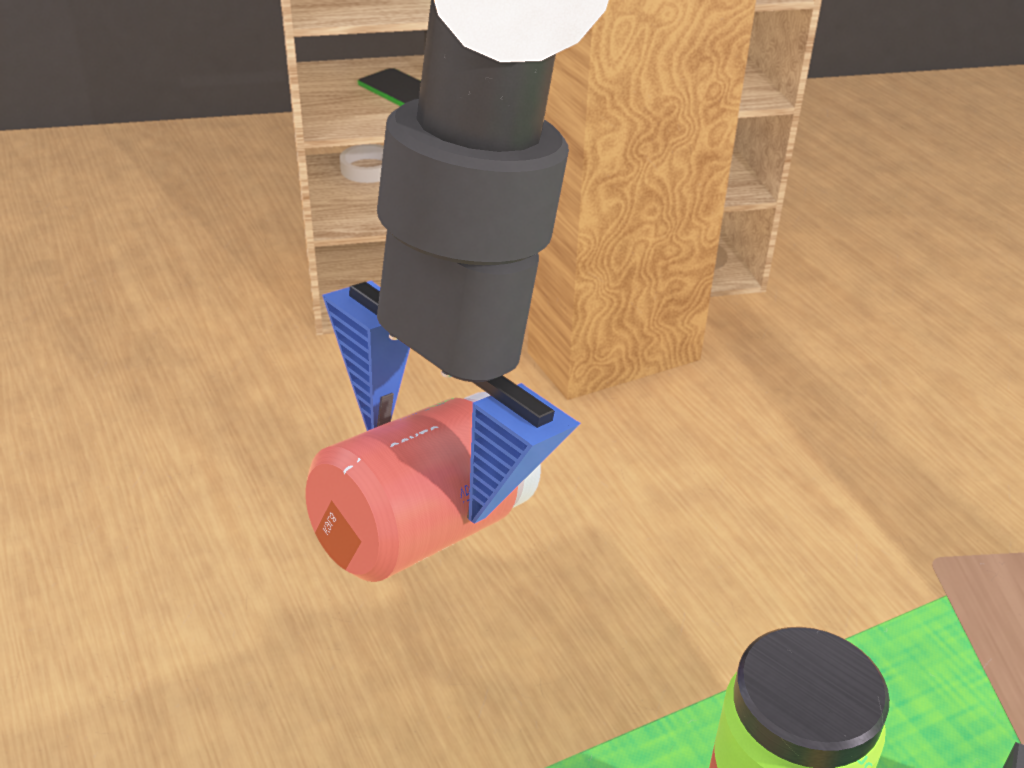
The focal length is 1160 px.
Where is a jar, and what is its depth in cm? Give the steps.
Pixel: (400, 491)
Edge pixels: (389, 422), (450, 544)
Size in pixels = √((450 - 389)² + (544 - 422)²) = 136 px
Actual size ≈ 6.1 cm
Distance from the camera = focal length · actual size / size in pixels = 1160 · 6.1 / 136 = 52.0 cm
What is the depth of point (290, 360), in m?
1.811
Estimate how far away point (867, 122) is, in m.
2.521
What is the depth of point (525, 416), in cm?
46.9
